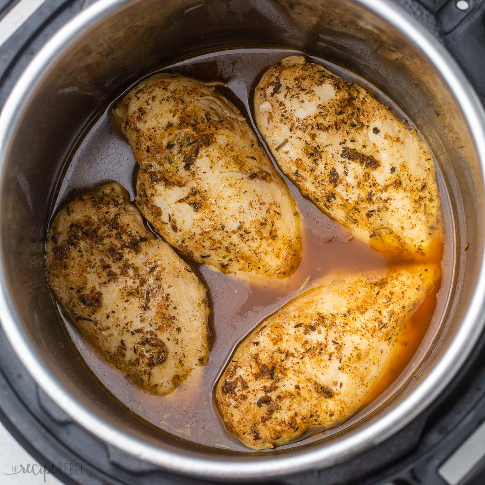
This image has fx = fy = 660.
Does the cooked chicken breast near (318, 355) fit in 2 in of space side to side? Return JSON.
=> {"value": false}
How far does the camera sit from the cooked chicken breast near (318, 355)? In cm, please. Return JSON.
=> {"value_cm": 35.0}
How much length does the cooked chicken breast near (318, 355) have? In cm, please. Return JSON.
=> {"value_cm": 14.0}
